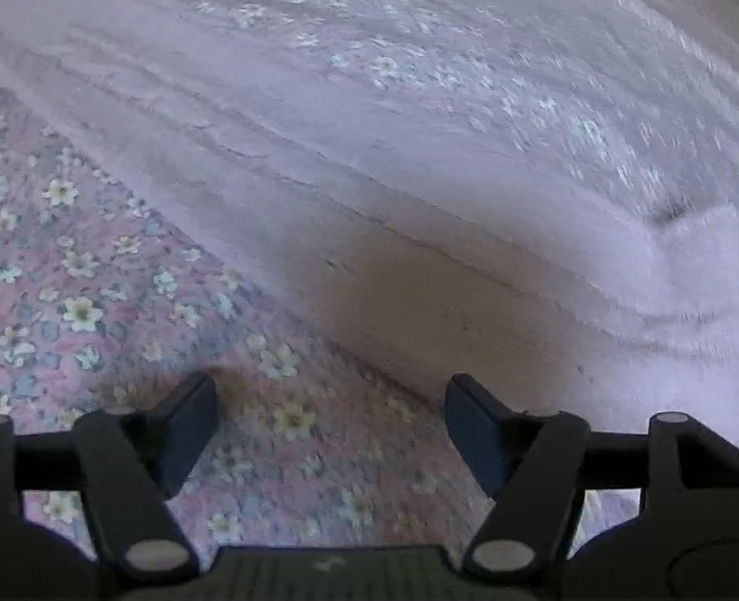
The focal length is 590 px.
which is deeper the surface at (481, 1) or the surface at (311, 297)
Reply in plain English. Out of the surface at (481, 1) and the surface at (311, 297), the one further from the camera is the surface at (481, 1).
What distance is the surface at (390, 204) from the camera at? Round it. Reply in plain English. The depth of the surface at (390, 204) is 22 centimeters.
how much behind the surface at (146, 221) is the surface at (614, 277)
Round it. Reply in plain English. The additional distance from the camera to the surface at (614, 277), beyond the surface at (146, 221), is 6 centimeters.
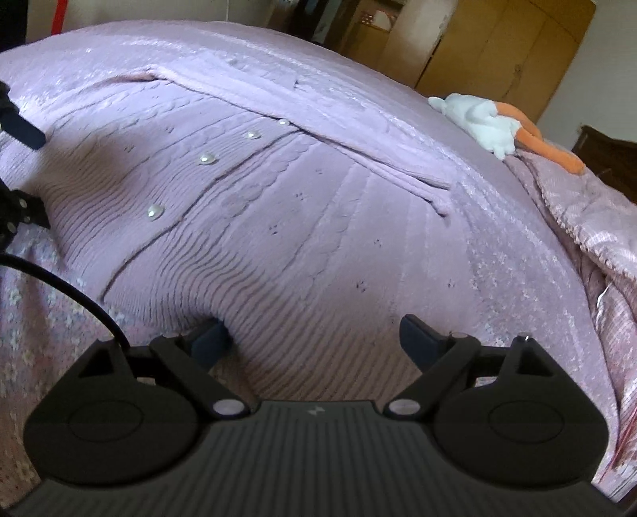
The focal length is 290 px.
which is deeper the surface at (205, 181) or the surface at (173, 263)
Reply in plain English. Out of the surface at (205, 181) and the surface at (173, 263), the one further from the camera is the surface at (205, 181).
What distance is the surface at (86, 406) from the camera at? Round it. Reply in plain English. The depth of the surface at (86, 406) is 4 centimeters.
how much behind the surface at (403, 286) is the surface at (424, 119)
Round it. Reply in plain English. The additional distance from the camera to the surface at (424, 119), beyond the surface at (403, 286), is 55 centimeters.
